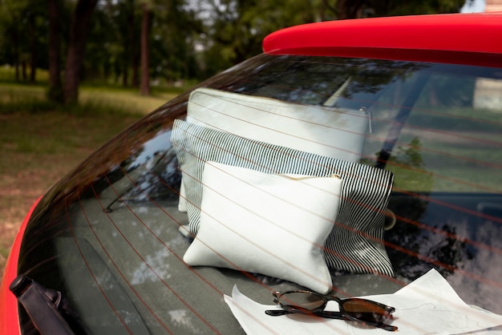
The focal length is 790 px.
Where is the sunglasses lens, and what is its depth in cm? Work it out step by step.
Pixel: (301, 300)
Opposite edges: (277, 299), (323, 302)
Size in pixels = √((323 − 277)² + (302 − 299)²) = 46 px
Real size ≈ 5.5 cm
Distance = focal length × real size ÷ size in pixels = 790 × 5.5 ÷ 46 = 94.5 cm
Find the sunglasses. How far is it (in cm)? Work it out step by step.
Pixel: (321, 301)
Opposite edges: (274, 300), (391, 316)
Size in pixels = √((391 − 274)² + (316 − 300)²) = 118 px
Real size ≈ 13.9 cm
Distance = focal length × real size ÷ size in pixels = 790 × 13.9 ÷ 118 = 93.1 cm
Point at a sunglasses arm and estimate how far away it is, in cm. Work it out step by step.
Pixel: (317, 313)
Opposite edges: (265, 311), (346, 319)
Size in pixels = √((346 − 265)² + (319 − 311)²) = 81 px
Real size ≈ 9.6 cm
Distance = focal length × real size ÷ size in pixels = 790 × 9.6 ÷ 81 = 93.6 cm
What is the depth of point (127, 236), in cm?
102.0
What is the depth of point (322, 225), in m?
0.945
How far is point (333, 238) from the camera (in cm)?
97.8
